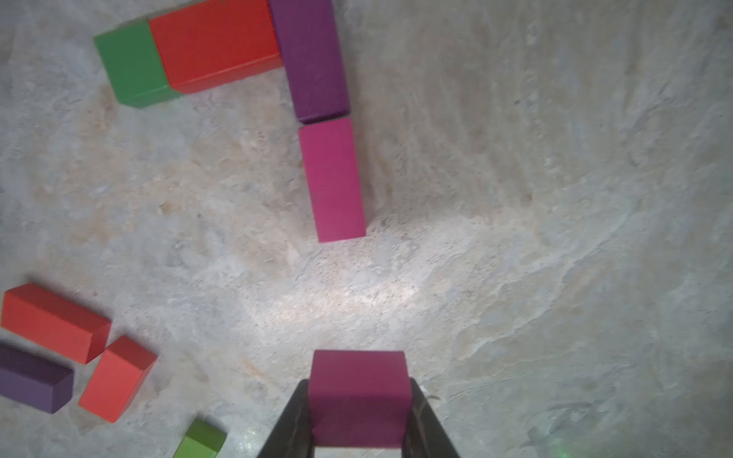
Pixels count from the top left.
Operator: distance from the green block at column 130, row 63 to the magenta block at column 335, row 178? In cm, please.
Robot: Around 11.7 cm, point to point.
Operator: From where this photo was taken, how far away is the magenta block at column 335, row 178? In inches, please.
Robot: Depth: 5.6 in.
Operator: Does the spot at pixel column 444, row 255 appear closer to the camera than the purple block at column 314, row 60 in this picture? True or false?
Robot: False
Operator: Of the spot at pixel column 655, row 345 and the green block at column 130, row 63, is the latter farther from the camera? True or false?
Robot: False
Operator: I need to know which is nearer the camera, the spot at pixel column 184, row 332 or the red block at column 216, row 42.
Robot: The red block at column 216, row 42 is closer.
